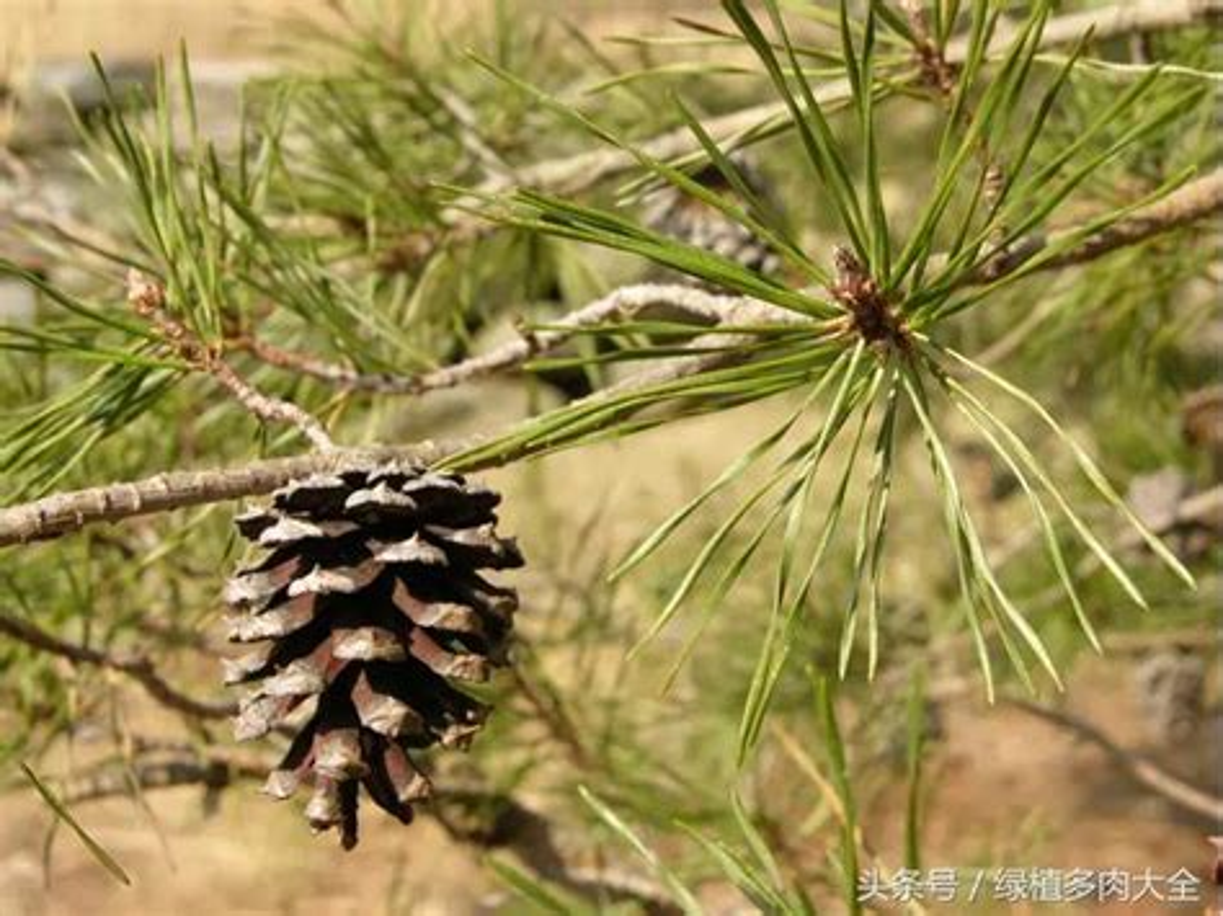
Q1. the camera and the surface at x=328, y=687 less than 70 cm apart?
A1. yes

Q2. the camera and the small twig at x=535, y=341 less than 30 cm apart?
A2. no

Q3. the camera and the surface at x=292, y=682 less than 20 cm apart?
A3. no

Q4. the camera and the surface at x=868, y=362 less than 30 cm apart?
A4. no

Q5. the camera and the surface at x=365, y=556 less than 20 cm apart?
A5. no

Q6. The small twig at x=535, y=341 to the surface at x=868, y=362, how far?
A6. approx. 7.5 cm

